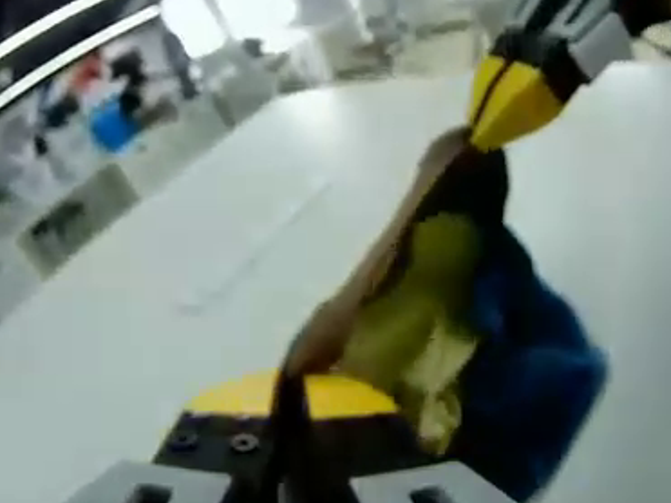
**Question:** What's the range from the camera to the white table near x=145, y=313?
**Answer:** 508 mm.

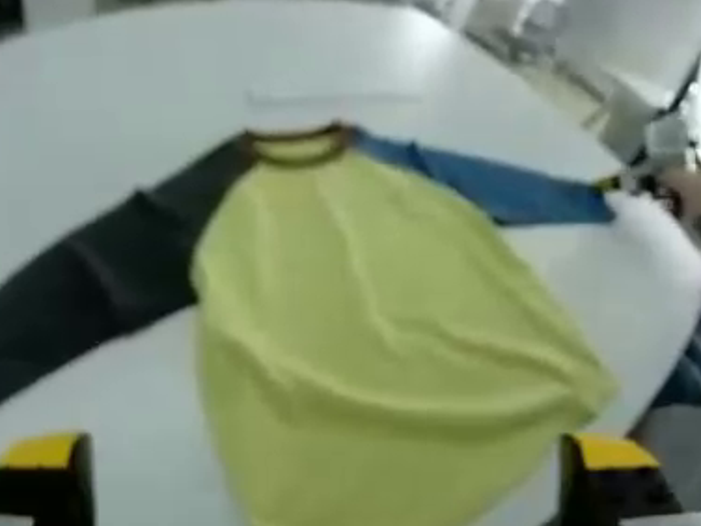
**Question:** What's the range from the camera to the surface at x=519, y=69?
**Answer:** 3338 mm.

